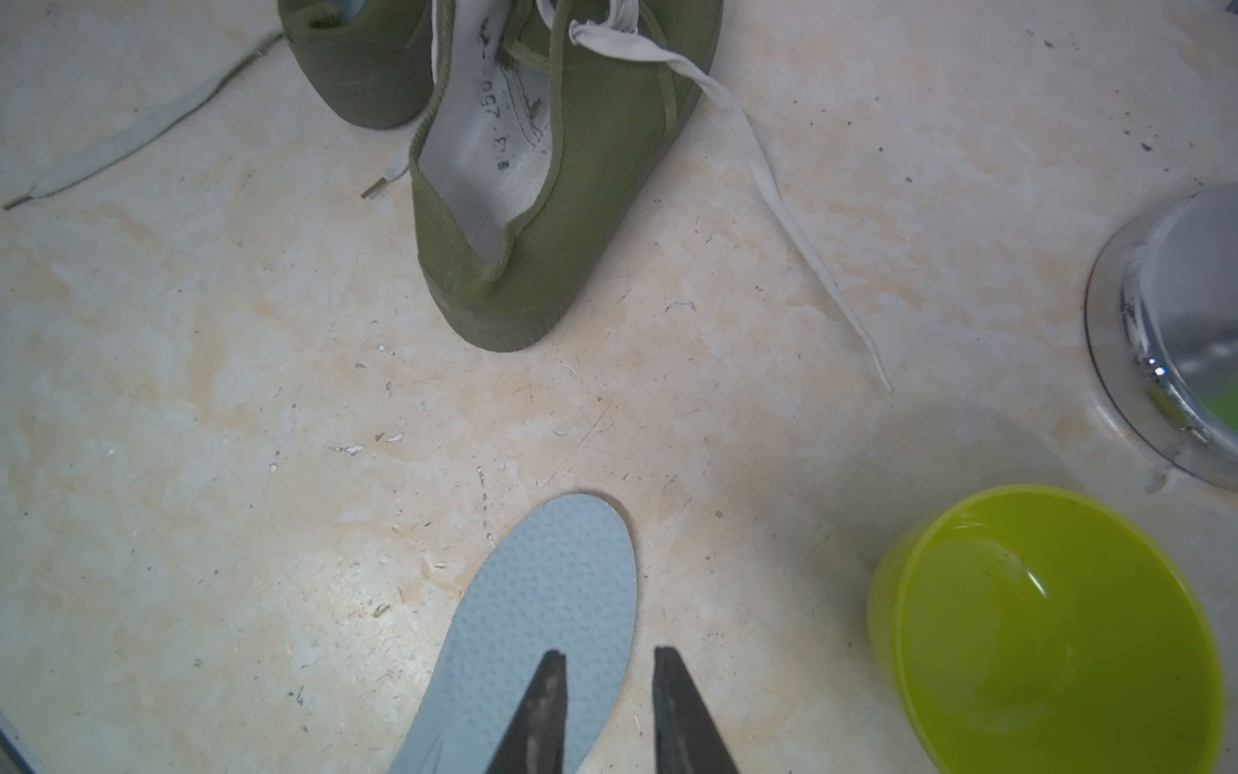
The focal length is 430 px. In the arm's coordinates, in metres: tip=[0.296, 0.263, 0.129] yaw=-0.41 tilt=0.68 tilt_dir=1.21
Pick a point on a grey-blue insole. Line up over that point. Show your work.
Grey-blue insole: pixel (552, 589)
Spot straight below the gripper: (624, 579)
Gap right in the image ≈ -0.034 m
Gap up in the image ≈ -0.005 m
Image right, in the arm's axes = (cos(yaw), sin(yaw)) = (cos(-0.41), sin(-0.41)) = (0.917, -0.399)
Image up, in the arm's axes = (-sin(yaw), cos(yaw)) = (0.399, 0.917)
Move = gap right × image right + gap up × image up = -0.034 × (0.917, -0.399) + (-0.005) × (0.399, 0.917) = (-0.033, 0.009) m
Target = tip + move = (0.296, 0.263) + (-0.033, 0.009) = (0.263, 0.272) m
Length of the move = √((-0.033)² + 0.009²) = 0.034 m
Lined up before the move (within 0.02 m)? 0.034 ≥ 0.02, so no
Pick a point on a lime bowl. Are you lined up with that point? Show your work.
Lime bowl: pixel (1042, 638)
Spot straight below the gripper: (624, 579)
Gap right in the image ≈ 0.183 m
Gap up in the image ≈ -0.020 m
Image right, in the arm's axes = (cos(yaw), sin(yaw)) = (cos(-0.41), sin(-0.41)) = (0.917, -0.399)
Image up, in the arm's axes = (-sin(yaw), cos(yaw)) = (0.399, 0.917)
Move = gap right × image right + gap up × image up = 0.183 × (0.917, -0.399) + (-0.020) × (0.399, 0.917) = (0.160, -0.091) m
Target = tip + move = (0.296, 0.263) + (0.160, -0.091) = (0.456, 0.172) m
Length of the move = √(0.160² + (-0.091)²) = 0.184 m
Lined up (within 0.02 m)? 0.184 ≥ 0.02, so no
